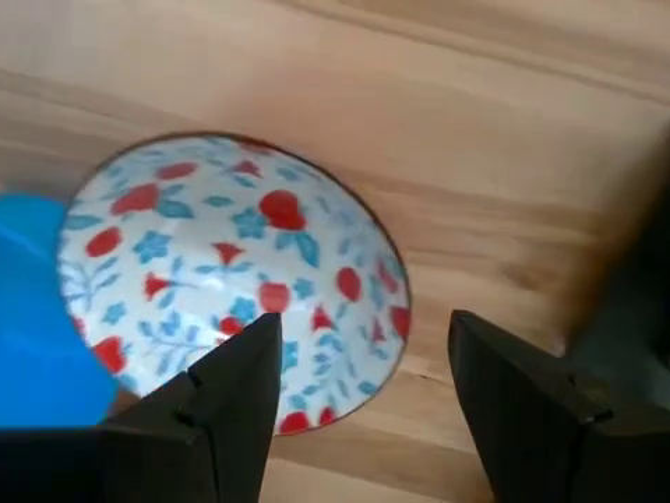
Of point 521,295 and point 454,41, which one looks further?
point 521,295

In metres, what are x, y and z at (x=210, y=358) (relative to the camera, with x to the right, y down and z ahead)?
(-0.022, 0.019, 0.078)

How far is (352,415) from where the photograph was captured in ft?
0.814

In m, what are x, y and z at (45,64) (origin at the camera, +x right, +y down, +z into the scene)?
(-0.118, -0.076, 0.182)

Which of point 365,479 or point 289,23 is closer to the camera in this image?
point 289,23

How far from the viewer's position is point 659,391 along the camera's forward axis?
19.2cm

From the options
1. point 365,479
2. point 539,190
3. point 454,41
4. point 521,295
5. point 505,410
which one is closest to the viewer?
point 505,410

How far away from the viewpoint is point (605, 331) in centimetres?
19.1

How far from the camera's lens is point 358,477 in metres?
0.267

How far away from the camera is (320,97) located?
7.01 inches

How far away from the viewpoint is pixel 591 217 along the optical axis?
0.188m

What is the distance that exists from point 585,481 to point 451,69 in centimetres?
14.8

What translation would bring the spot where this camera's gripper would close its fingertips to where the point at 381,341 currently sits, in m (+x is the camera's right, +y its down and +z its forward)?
(0.008, 0.014, 0.059)

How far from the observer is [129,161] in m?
0.137

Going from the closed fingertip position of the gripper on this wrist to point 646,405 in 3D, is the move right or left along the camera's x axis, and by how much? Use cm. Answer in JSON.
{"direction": "right", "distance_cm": 3.4}

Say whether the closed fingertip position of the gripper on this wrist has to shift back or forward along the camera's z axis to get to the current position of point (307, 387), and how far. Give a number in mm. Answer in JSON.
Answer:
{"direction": "forward", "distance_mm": 77}

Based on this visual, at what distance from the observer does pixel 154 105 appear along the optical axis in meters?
0.185

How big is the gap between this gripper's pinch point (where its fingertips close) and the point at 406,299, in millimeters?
54

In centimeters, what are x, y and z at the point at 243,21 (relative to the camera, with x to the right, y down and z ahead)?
(-3.4, -8.6, 16.9)

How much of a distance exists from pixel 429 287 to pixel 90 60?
173 millimetres

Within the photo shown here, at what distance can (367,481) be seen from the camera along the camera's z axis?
268 millimetres

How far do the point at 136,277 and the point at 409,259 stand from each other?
0.117 meters

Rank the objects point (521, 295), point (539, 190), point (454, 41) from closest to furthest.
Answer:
point (454, 41) → point (539, 190) → point (521, 295)

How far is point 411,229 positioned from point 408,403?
0.099 meters

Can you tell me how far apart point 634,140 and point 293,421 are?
0.566 ft

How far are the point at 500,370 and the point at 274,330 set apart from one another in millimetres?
43

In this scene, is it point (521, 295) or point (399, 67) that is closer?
point (399, 67)
